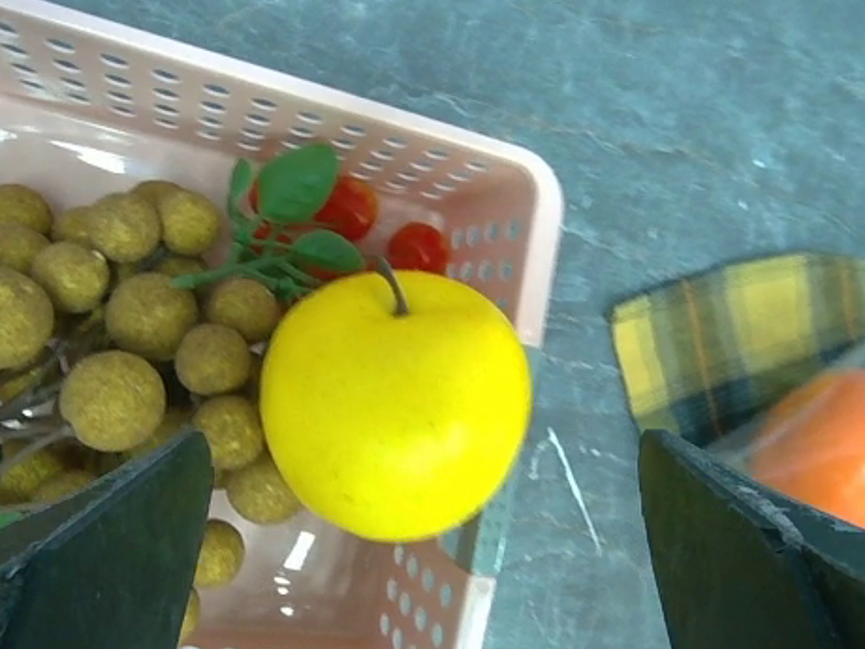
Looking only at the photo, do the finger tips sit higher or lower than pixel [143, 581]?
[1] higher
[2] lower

1

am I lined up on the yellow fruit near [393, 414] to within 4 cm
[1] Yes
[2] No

1

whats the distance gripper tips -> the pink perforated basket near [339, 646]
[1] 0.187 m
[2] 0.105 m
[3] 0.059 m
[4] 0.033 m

1

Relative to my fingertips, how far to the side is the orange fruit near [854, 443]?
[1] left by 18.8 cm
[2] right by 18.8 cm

2

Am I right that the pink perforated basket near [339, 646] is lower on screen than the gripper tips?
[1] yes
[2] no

1

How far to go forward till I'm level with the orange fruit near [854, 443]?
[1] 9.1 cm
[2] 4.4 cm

1

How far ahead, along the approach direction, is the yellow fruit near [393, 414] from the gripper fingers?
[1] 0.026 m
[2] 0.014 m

1

